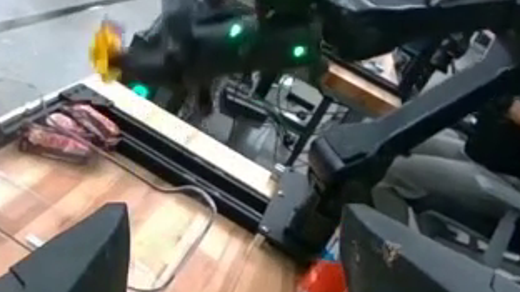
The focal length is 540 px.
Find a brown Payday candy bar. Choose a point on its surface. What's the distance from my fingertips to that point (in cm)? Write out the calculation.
Where the fingertips would meet: pixel (241, 232), depth ≈ 11.0 cm
Brown Payday candy bar: pixel (45, 142), depth ≈ 64.0 cm
Forward = object depth - fingertip depth = 64.0 - 11.0 = 53.0 cm
Right of the fingertips ≈ -18.3 cm
Down from the fingertips ≈ -1.3 cm
Total distance = √(forward² + right² + down²) = √(53.0² + (-18.3)² + (-1.3)²) = 56.1 cm
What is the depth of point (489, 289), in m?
0.070
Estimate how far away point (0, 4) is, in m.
3.295
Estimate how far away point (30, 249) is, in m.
0.510
